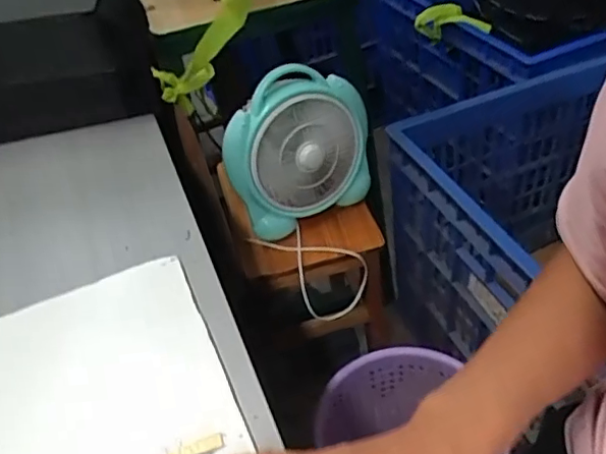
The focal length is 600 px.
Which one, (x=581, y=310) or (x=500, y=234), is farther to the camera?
(x=500, y=234)

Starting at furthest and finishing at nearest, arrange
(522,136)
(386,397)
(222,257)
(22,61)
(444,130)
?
(522,136)
(444,130)
(386,397)
(222,257)
(22,61)

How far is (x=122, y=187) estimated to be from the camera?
613mm

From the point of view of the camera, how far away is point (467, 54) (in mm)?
1403

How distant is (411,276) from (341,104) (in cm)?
46.6

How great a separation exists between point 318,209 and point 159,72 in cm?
31.5

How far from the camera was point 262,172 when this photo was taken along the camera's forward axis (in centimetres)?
89.6

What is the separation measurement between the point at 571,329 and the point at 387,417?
623mm

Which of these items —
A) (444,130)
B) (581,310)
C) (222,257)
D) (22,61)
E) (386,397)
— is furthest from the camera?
(444,130)

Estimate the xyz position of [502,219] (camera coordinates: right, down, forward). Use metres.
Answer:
(0.447, -0.017, 1.324)

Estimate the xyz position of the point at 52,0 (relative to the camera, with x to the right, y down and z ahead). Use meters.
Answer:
(-0.291, -0.264, 0.700)

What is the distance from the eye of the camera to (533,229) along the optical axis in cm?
137.6

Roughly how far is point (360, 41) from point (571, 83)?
673mm

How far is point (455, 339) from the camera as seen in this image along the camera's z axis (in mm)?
1120

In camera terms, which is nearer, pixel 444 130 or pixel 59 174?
pixel 59 174

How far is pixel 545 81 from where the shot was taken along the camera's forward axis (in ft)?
3.71

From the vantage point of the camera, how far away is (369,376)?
946mm

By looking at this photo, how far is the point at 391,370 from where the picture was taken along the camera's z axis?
952 mm

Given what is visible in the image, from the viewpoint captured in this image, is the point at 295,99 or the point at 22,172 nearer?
the point at 22,172

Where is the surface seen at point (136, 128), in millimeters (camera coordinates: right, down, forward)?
(-182, -108, 657)

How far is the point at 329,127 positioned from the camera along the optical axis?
2.911ft

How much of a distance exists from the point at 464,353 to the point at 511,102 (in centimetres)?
47.8

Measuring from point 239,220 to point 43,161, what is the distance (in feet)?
1.79
